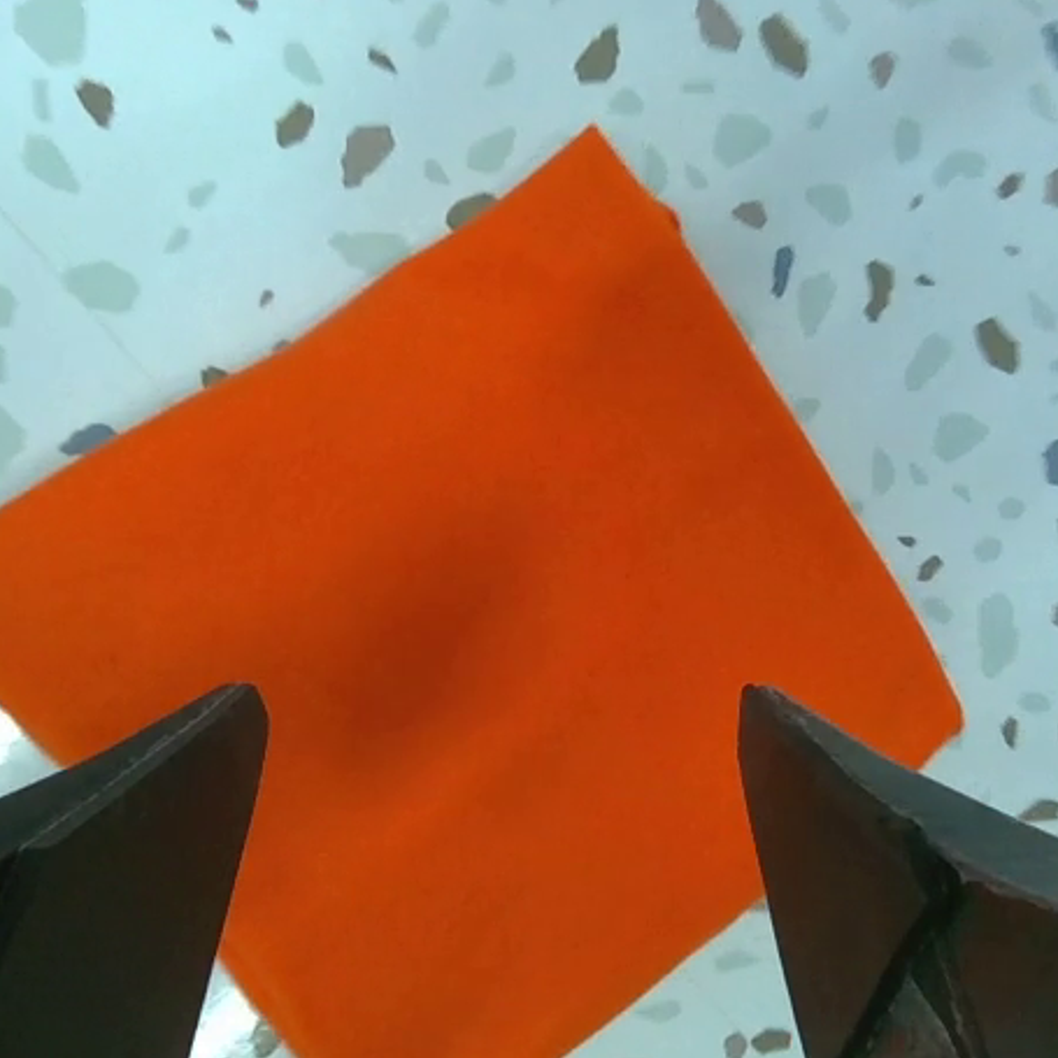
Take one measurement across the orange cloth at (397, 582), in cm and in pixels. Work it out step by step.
True size ≈ 21.8 cm
Edges: (259, 366), (652, 981)
Size in the image = √((652 - 259)² + (981 - 366)²) = 730 px
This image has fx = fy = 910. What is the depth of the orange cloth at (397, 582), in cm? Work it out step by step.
Distance from the camera = focal length · true size / size in the image = 910 · 21.8 / 730 = 27.2 cm
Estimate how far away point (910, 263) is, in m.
0.294
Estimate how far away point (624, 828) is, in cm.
27.4
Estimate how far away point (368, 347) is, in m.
0.256
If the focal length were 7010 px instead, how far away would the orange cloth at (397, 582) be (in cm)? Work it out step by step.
Distance from the camera = focal length · true size / size in the image = 7010 · 21.8 / 730 = 209.3 cm
